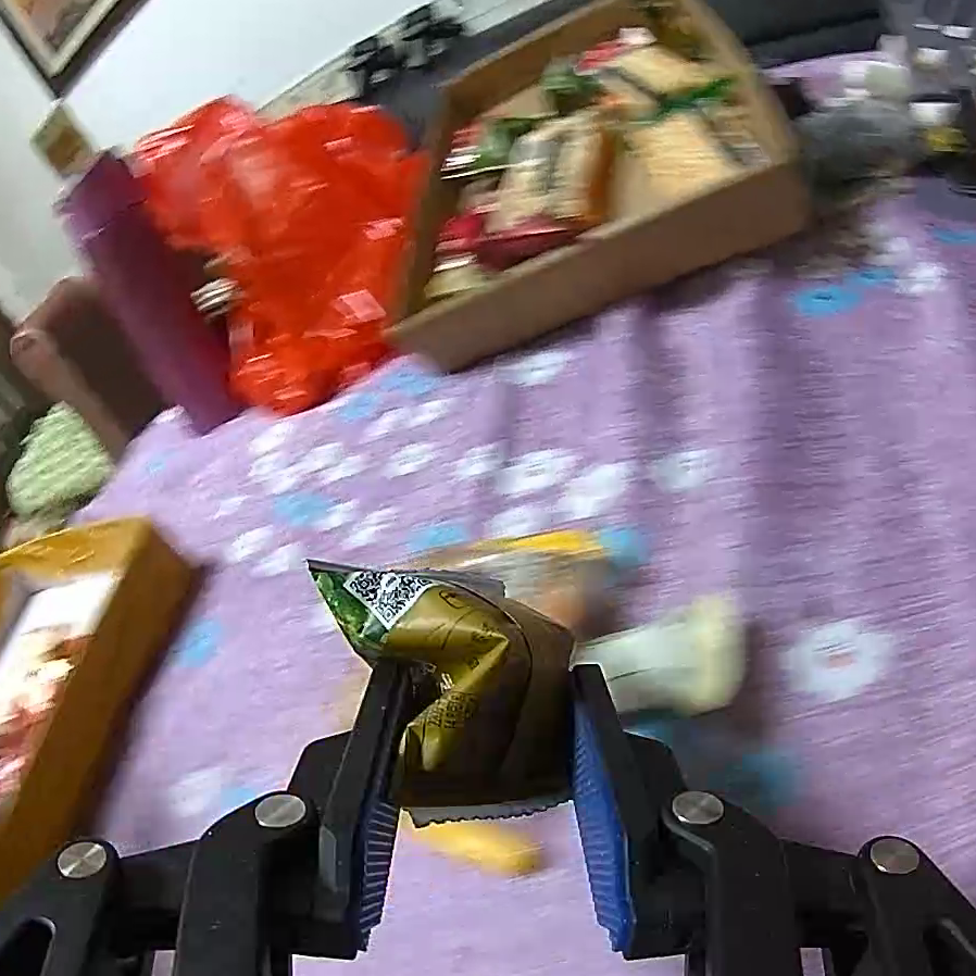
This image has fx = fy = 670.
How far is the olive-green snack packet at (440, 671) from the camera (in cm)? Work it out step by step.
True size ~ 4.4 cm
Edges: (436, 821), (443, 571)
Size in the image = sqrt((443 - 436)**2 + (821 - 571)**2) = 250 px
Distance from the camera = focal length * true size / size in the image = 670 * 4.4 / 250 = 11.8 cm
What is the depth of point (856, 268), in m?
0.236
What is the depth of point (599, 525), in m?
0.219
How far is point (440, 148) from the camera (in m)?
0.423
